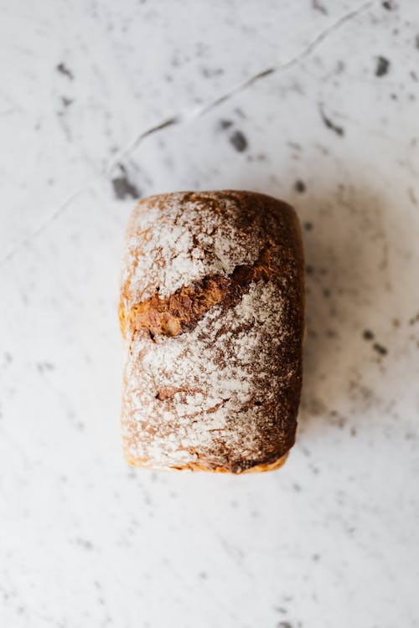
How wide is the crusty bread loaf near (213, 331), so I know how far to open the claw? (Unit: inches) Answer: around 5.0 in
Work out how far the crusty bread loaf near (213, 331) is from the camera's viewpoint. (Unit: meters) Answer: around 0.573 m
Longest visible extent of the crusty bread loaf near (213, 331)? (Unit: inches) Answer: around 7.7 in
